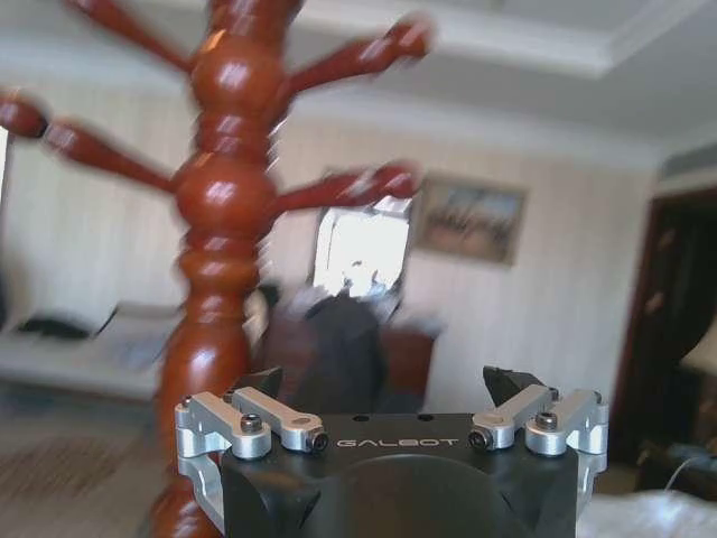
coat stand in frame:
Yes
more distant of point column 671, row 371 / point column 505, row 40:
Point column 671, row 371
